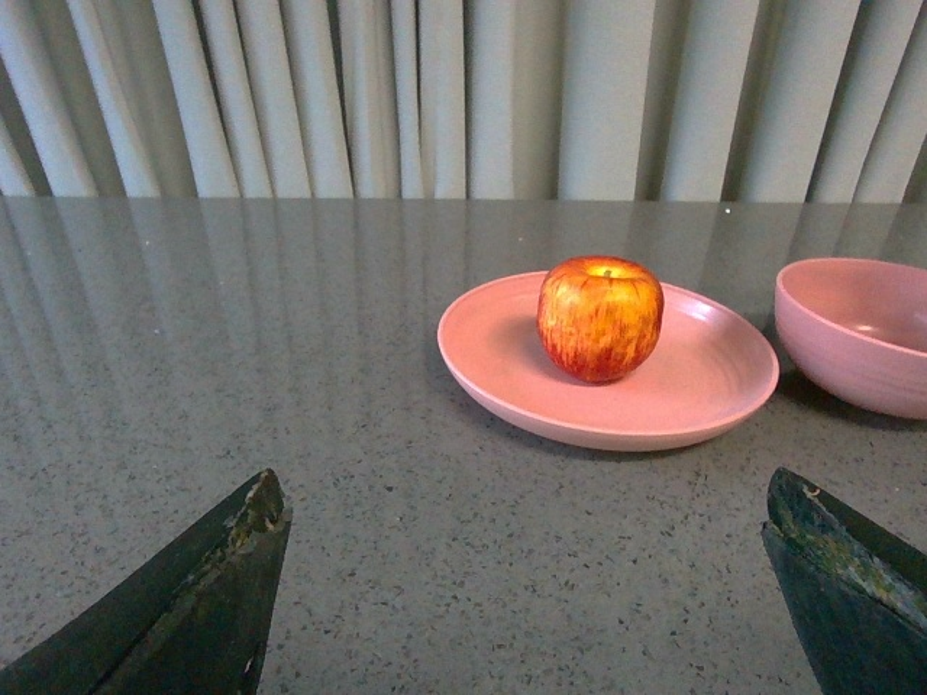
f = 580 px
Which should be considered farther from the gripper's fingertips, the apple at <600, 303> or the plate at <710, 372>?
A. the plate
B. the apple

A

Relative to the bowl at <850, 314>, tell me if the plate at <710, 372> is right or left in the image.
A. right
B. left

B

